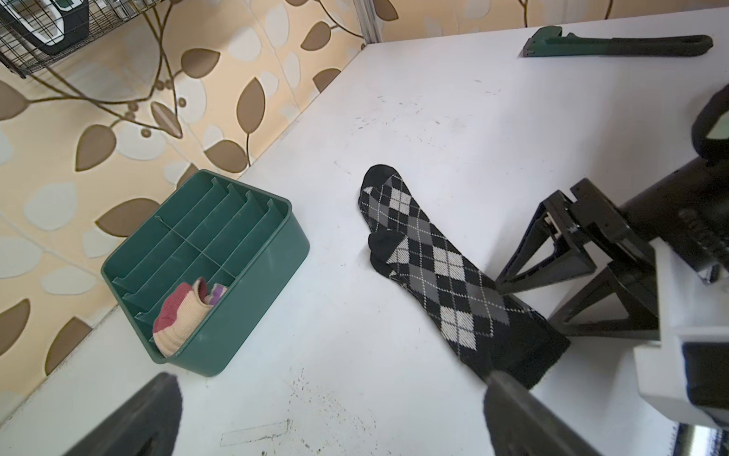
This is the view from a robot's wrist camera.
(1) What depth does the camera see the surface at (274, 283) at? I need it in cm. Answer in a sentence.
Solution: The distance from the camera to the surface at (274, 283) is 41.8 cm.
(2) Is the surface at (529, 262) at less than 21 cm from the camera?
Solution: No
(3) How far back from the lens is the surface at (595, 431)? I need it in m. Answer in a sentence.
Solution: The distance from the camera to the surface at (595, 431) is 0.261 m.
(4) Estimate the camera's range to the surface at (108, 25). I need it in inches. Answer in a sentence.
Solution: Looking through the camera, the surface at (108, 25) is about 14.0 in away.
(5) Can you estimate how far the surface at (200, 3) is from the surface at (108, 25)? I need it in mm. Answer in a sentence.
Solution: In the real scene, the surface at (108, 25) and the surface at (200, 3) are separated by 253 mm, point to point.
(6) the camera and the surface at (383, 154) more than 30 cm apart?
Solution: Yes
